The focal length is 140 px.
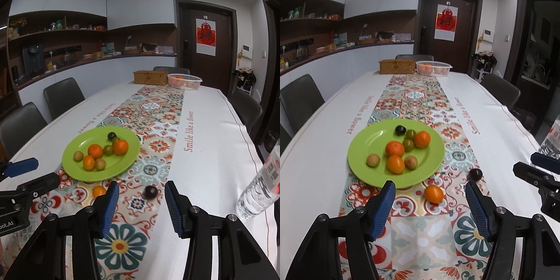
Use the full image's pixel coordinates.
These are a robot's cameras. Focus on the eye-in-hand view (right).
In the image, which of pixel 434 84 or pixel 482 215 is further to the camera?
pixel 434 84

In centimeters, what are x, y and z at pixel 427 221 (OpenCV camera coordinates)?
(1.0, 13.2, 20.1)

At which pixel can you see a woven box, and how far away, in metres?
(397, 66), 0.880 metres

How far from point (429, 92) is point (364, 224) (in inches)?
24.78

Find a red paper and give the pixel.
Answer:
(446,23)

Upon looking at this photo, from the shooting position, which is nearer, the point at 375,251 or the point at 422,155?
the point at 375,251

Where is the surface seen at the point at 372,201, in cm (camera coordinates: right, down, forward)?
(-3.4, 4.2, 8.7)

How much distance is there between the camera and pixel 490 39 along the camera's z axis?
63.55 inches

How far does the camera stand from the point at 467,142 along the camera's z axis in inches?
14.12

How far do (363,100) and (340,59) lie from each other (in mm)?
1336

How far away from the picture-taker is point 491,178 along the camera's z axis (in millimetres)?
268

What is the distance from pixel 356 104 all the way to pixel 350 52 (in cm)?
163.9

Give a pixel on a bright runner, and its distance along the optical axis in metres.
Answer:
(418, 100), 0.547 metres

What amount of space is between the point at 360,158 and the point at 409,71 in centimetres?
81.7

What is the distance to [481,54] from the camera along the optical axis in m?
1.69

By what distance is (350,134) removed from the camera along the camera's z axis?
369mm

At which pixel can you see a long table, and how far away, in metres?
(319,152), 0.307 metres

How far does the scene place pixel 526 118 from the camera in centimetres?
172.1

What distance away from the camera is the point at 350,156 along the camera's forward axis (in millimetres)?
276

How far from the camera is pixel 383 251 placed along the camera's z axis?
6.10 inches

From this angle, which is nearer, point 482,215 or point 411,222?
point 482,215
